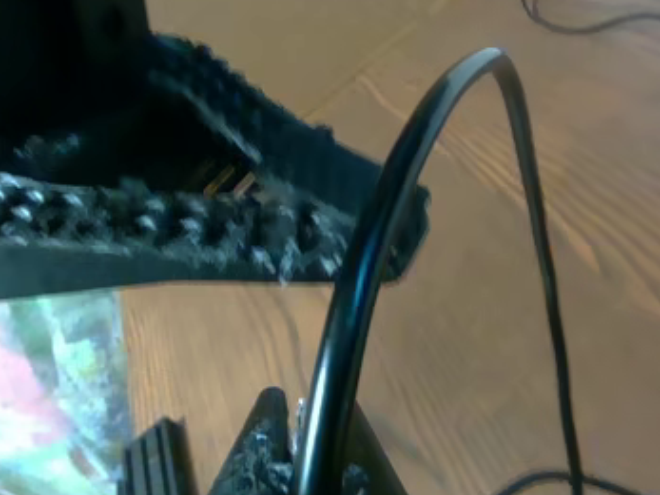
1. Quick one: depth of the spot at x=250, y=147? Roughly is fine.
10 cm.
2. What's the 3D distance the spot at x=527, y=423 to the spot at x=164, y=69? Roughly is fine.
39 cm.
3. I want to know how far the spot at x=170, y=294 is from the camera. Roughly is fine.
79 cm.
